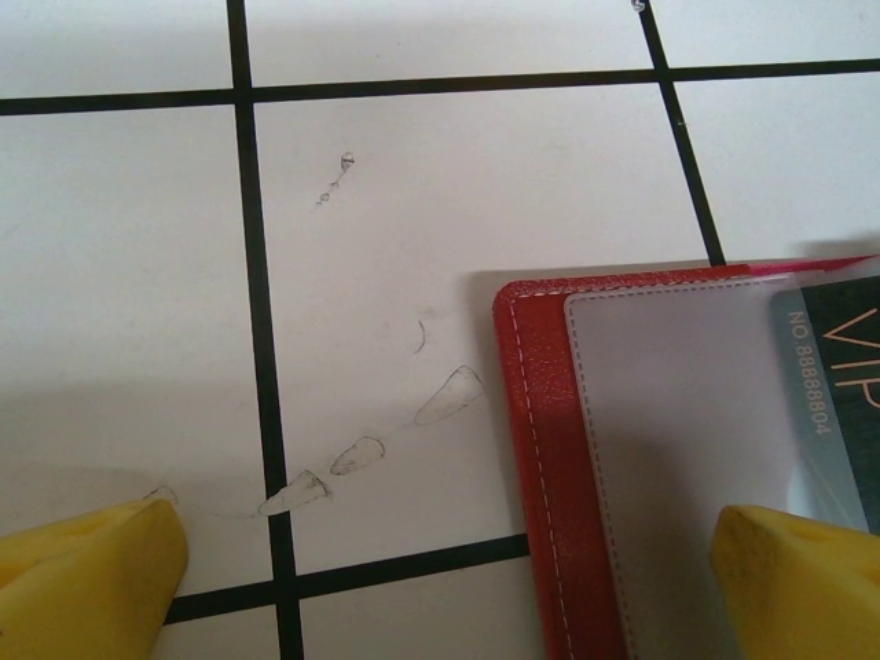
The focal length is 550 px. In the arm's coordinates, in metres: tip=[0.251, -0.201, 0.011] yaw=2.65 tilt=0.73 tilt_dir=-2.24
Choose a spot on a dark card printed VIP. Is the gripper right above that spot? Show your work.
Dark card printed VIP: pixel (842, 365)
Spot straight below the gripper: (438, 527)
Error right in the picture ≈ 0.077 m
Error up in the picture ≈ 0.031 m
Picture right, in the arm's axes = (cos(yaw), sin(yaw)) = (cos(2.65), sin(2.65)) = (-0.882, 0.472)
Picture up, in the arm's axes = (-sin(yaw), cos(yaw)) = (-0.472, -0.882)
Move = error right × picture right + error up × picture up = 0.077 × (-0.882, 0.472) + 0.031 × (-0.472, -0.882) = (-0.083, 0.009) m
Goal = tip + move = (0.251, -0.201) + (-0.083, 0.009) = (0.168, -0.192) m
Length of the move = √((-0.083)² + 0.009²) = 0.083 m
Lined up (within 0.02 m)? 0.083 ≥ 0.02, so no
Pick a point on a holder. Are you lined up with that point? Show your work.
Holder: pixel (536, 454)
Spot straight below the gripper: (438, 527)
Error right in the picture ≈ 0.017 m
Error up in the picture ≈ 0.013 m
Picture right, in the arm's axes = (cos(yaw), sin(yaw)) = (cos(2.65), sin(2.65)) = (-0.882, 0.472)
Picture up, in the arm's axes = (-sin(yaw), cos(yaw)) = (-0.472, -0.882)
Move = error right × picture right + error up × picture up = 0.017 × (-0.882, 0.472) + 0.013 × (-0.472, -0.882) = (-0.021, -0.003) m
Goal = tip + move = (0.251, -0.201) + (-0.021, -0.003) = (0.230, -0.204) m
Length of the move = √((-0.021)² + (-0.003)²) = 0.021 m
Lined up (within 0.02 m)? 0.021 ≥ 0.02, so no
